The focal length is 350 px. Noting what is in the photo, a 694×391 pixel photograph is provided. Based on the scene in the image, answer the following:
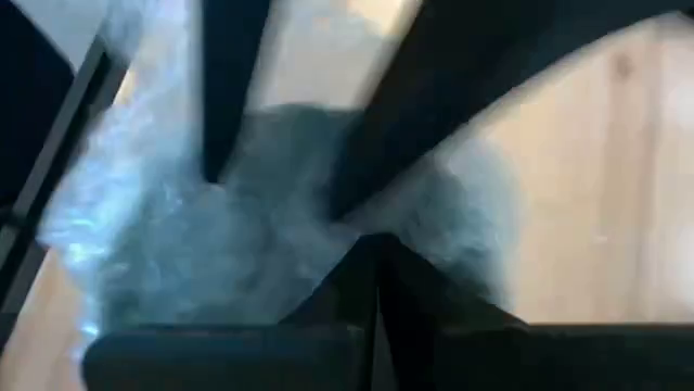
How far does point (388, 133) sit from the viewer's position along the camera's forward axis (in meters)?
0.065

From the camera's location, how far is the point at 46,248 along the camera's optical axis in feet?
0.487

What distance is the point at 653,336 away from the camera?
1.38 inches

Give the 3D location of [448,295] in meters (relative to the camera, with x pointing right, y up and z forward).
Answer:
(0.020, -0.019, 0.068)

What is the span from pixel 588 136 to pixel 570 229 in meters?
0.062

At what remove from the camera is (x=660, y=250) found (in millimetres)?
208

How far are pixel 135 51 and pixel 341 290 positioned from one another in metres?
0.172

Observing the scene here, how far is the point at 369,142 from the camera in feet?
0.223

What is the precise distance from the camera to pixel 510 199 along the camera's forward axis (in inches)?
7.73

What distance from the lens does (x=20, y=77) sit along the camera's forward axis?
16.0 cm

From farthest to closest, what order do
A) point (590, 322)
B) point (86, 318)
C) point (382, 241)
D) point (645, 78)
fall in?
point (645, 78) > point (590, 322) > point (86, 318) > point (382, 241)

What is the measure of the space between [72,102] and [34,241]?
0.065 metres

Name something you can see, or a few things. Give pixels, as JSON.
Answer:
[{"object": "bubble wrap", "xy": [361, 219]}]

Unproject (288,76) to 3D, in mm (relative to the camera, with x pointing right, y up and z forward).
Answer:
(-31, 64, 187)

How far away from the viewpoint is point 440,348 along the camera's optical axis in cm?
5.6

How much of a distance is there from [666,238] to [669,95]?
10.0cm

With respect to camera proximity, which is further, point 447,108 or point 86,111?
point 86,111

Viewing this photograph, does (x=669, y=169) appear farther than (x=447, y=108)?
Yes
